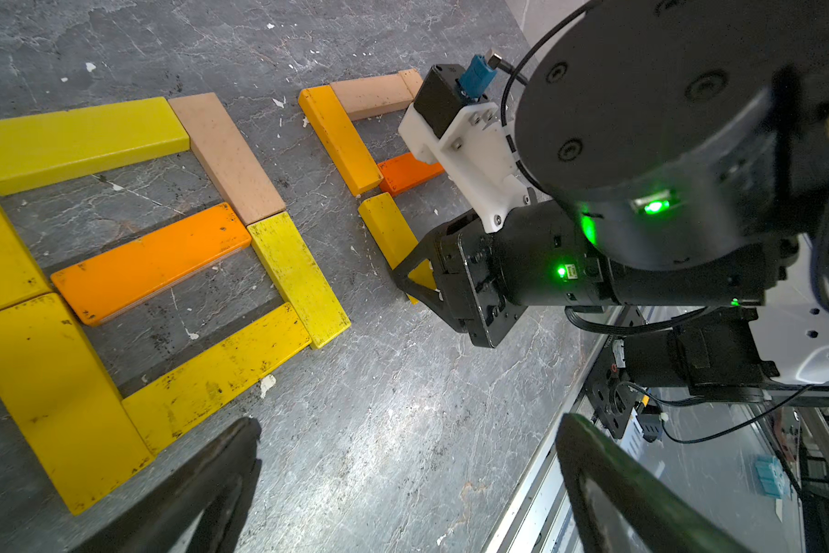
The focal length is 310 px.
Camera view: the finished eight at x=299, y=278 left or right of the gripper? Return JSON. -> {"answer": "left"}
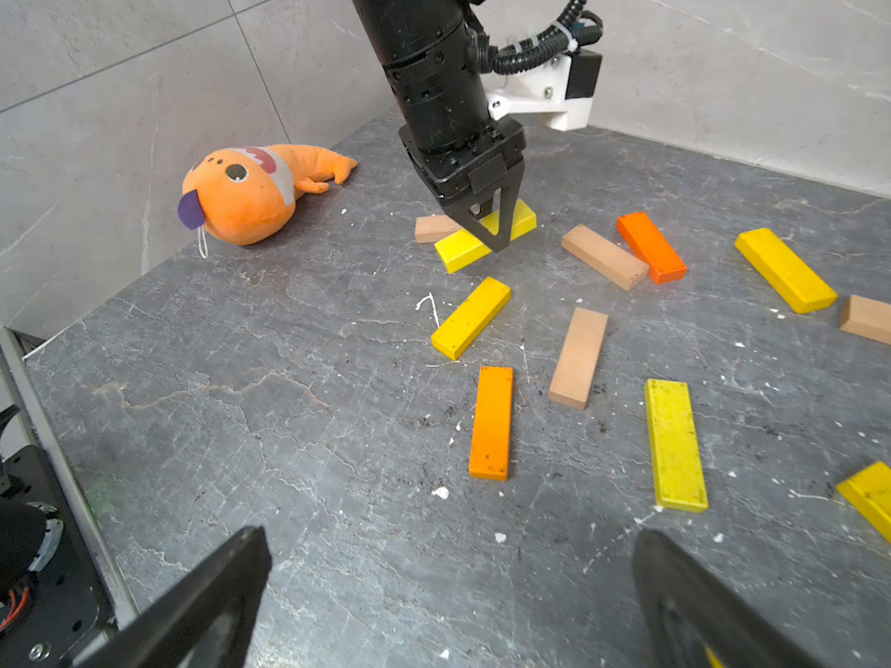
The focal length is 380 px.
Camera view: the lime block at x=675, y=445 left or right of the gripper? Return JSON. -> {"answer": "right"}
